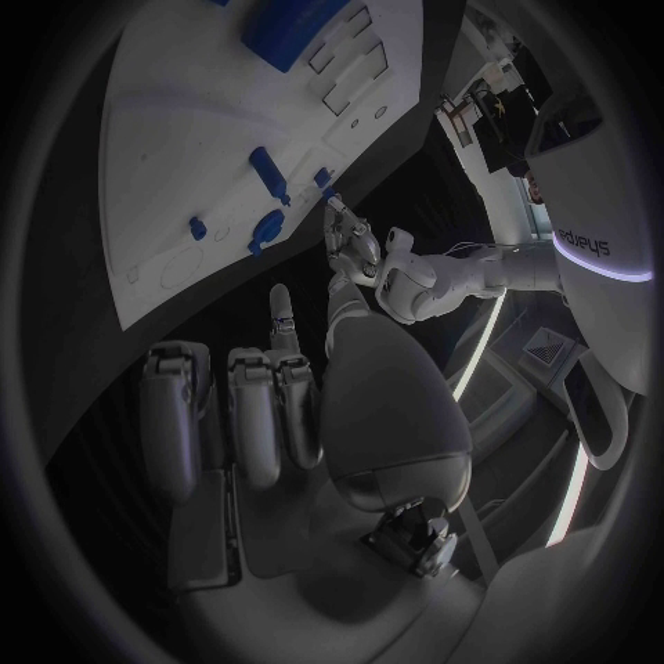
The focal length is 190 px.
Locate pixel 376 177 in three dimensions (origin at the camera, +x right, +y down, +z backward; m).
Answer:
(0.172, -0.432, -0.553)

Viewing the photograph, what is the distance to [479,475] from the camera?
4.641 ft

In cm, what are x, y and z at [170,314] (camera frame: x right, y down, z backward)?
(-26.4, -2.3, -24.5)

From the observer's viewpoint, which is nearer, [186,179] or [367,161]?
[186,179]

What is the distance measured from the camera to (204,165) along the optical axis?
93 mm

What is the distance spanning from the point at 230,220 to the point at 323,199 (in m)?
0.267

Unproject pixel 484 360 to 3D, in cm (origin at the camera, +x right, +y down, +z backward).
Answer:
(217.6, 31.8, -202.8)

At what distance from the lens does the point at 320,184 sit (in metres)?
0.258

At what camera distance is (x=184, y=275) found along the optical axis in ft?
0.661

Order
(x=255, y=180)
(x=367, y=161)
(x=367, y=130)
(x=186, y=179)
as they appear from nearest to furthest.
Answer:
1. (x=186, y=179)
2. (x=255, y=180)
3. (x=367, y=130)
4. (x=367, y=161)

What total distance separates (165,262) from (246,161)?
12.2 centimetres

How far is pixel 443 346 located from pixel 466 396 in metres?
1.226

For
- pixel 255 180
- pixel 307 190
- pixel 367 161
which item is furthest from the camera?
pixel 367 161

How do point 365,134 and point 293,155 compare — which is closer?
point 293,155

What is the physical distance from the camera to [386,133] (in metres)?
0.281

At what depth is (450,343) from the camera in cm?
124.1

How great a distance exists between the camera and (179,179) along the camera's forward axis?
0.084 metres

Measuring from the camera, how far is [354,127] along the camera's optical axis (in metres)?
0.193

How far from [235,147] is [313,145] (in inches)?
4.96

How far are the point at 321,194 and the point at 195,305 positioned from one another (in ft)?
1.032

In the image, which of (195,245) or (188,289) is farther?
(188,289)

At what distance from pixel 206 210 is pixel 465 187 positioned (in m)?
1.950

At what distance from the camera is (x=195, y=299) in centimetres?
29.3
